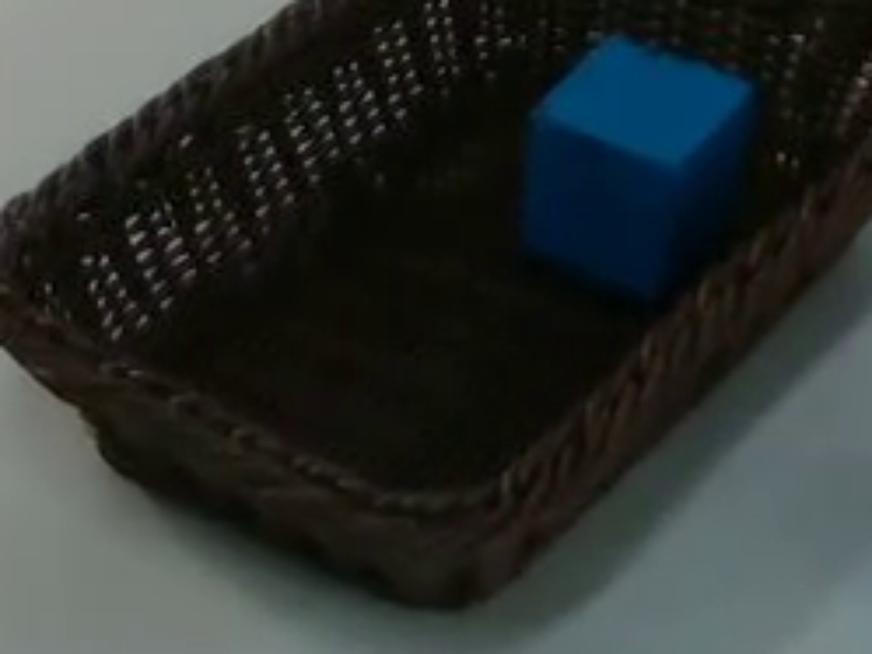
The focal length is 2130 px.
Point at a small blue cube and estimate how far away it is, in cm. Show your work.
Location: (635, 152)
Opposite edges: (596, 285), (667, 58)
Span in pixels = √((667 - 596)² + (285 - 58)²) = 238 px
Actual span ≈ 7.1 cm
Distance from the camera = focal length · actual span / span in pixels = 2130 · 7.1 / 238 = 63.5 cm
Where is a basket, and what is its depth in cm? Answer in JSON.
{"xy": [285, 302], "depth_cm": 67.3}
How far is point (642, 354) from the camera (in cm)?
55.6
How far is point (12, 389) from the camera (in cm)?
66.4
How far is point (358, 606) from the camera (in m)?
0.59
